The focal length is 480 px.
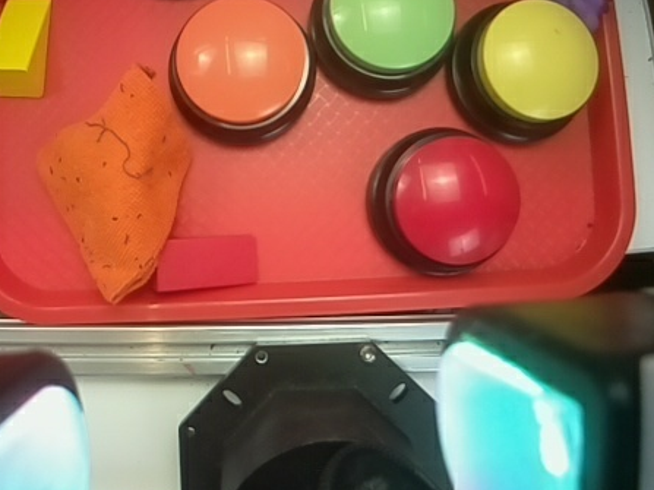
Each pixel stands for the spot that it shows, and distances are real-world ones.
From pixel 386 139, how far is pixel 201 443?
0.208 metres

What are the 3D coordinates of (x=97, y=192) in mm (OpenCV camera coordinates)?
(-121, -27, 242)

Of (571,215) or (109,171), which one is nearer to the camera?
(109,171)

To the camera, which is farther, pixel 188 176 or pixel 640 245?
pixel 640 245

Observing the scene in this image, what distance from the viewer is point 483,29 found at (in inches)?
11.26

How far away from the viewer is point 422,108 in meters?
0.305

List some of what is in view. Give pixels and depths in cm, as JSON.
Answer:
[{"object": "red tray", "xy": [310, 268], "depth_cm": 30.0}, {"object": "orange button", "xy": [242, 63], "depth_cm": 25.5}, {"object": "small red block", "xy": [207, 262], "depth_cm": 28.0}]

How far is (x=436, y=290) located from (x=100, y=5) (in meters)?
0.275

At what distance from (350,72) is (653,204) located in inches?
10.16

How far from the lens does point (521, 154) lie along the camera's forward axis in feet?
1.065

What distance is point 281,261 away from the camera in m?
0.297

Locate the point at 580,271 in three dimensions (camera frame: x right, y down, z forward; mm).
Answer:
(164, 17, 326)

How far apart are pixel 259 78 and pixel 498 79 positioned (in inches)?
5.48

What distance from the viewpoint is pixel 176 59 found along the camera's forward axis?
0.835ft

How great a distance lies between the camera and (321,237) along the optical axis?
29.9 cm

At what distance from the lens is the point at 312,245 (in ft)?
0.979

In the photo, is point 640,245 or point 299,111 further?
point 640,245

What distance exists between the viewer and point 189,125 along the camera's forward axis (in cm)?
28.4
